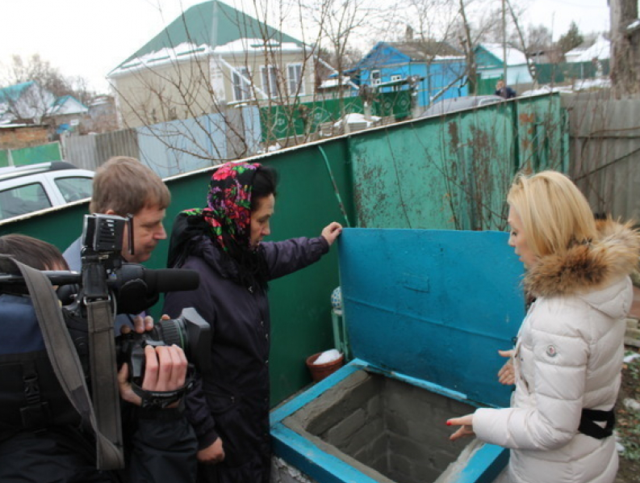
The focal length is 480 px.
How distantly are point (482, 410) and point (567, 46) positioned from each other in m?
7.80

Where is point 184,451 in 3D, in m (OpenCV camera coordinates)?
(-0.34, 0.52, 1.20)

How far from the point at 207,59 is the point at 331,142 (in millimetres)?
2432

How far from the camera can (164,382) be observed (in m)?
1.13

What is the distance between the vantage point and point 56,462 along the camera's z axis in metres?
1.05

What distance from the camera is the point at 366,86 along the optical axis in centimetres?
684

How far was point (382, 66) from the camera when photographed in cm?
777

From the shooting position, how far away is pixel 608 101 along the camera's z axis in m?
6.40

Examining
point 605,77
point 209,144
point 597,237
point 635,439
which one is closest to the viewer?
point 597,237

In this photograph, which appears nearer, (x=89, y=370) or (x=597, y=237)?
(x=89, y=370)

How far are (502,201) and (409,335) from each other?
245cm

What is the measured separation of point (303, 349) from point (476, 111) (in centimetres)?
332

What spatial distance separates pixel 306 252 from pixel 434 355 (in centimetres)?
84

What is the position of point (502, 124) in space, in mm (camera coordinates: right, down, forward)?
(2229, -1424, 5866)

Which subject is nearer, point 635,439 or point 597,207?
point 635,439

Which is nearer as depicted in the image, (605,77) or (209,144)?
(605,77)

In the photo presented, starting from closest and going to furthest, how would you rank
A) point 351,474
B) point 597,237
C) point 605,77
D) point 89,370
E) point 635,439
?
point 89,370, point 597,237, point 351,474, point 635,439, point 605,77

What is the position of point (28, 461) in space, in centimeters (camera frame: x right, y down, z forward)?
(-60, 46, 101)

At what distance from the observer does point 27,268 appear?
3.35ft

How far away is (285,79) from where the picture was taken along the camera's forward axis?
4.58 meters

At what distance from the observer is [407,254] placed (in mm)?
2380

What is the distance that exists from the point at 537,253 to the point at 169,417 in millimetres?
1173

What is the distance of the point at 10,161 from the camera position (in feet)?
47.0
